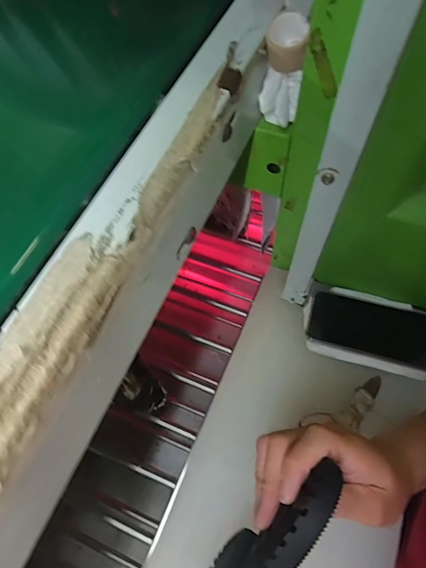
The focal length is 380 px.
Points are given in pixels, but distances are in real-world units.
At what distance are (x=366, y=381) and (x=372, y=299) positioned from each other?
0.112 metres

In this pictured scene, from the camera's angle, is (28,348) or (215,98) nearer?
(28,348)

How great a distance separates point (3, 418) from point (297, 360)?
388mm

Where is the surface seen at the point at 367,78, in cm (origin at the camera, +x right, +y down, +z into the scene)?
(13.1, -17.5, 31.7)

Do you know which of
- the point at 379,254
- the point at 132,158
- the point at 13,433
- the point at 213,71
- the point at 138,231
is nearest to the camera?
the point at 13,433

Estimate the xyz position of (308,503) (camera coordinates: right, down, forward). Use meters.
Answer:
(0.059, 0.137, 0.235)

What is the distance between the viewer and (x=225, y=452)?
0.518m

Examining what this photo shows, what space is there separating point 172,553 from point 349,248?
451 millimetres

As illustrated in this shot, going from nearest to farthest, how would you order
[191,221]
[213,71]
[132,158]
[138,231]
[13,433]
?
[13,433], [138,231], [132,158], [213,71], [191,221]

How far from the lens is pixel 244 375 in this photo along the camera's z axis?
0.518 metres

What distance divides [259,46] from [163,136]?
11.0cm

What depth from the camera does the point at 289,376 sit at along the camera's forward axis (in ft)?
1.642

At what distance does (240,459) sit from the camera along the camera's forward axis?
1.685ft

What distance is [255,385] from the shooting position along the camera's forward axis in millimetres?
515

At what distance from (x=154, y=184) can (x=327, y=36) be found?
172 millimetres

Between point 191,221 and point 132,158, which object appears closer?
point 132,158

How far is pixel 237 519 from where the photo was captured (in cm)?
48.8

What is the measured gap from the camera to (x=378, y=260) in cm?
49.3

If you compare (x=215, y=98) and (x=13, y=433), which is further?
(x=215, y=98)

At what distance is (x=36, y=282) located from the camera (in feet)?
0.653

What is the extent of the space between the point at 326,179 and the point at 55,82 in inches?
13.85

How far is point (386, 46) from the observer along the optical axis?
0.259 metres

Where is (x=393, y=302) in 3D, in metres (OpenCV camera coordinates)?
(0.244, 0.025, 0.504)
